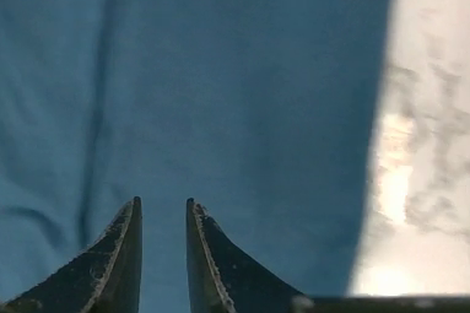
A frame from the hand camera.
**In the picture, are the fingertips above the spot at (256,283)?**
Yes.

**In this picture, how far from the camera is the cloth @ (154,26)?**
The camera sees the cloth @ (154,26) at a depth of 22.2 centimetres.

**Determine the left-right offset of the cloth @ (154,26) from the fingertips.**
The lateral offset of the cloth @ (154,26) from the gripper fingertips is 0.4 centimetres to the left.

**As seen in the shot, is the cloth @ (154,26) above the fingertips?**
Yes.

